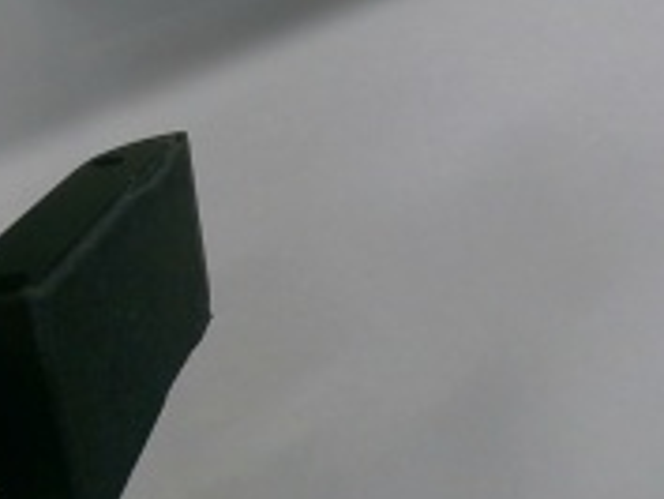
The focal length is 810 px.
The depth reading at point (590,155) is 19 centimeters.
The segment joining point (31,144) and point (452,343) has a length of 10 centimeters.
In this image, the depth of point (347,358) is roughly 17 centimeters.
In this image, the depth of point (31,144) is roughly 19 centimeters.
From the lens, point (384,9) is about 21 centimeters away.
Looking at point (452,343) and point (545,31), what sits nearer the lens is point (452,343).
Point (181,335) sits 11 centimeters from the camera.
